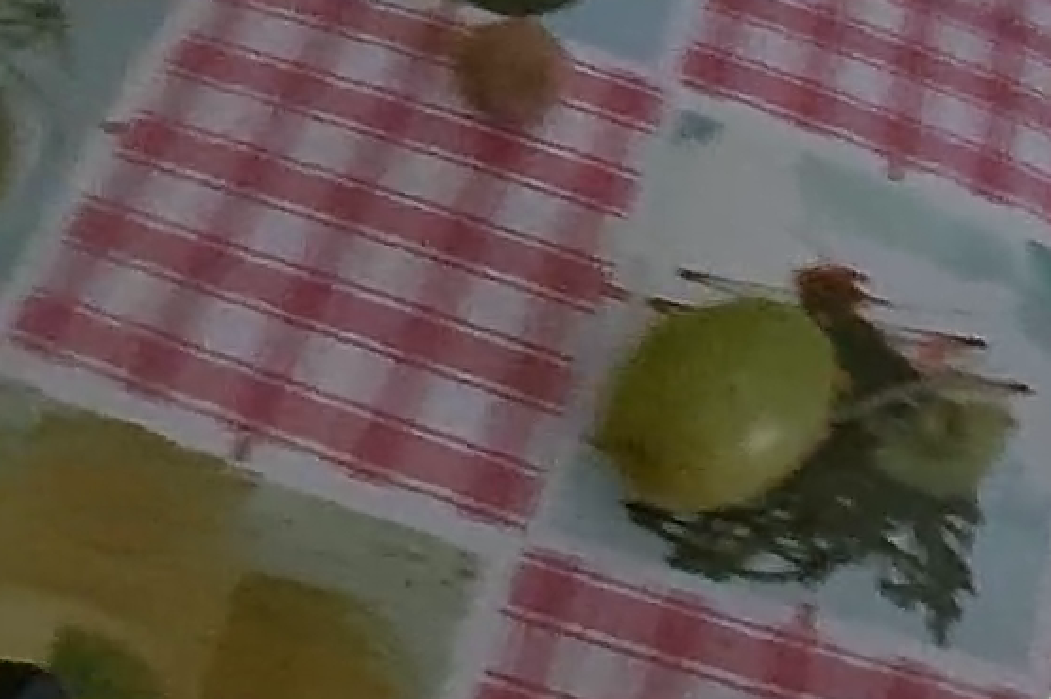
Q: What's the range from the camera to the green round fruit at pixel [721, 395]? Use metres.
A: 0.220
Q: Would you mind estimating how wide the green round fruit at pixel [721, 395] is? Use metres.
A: 0.049
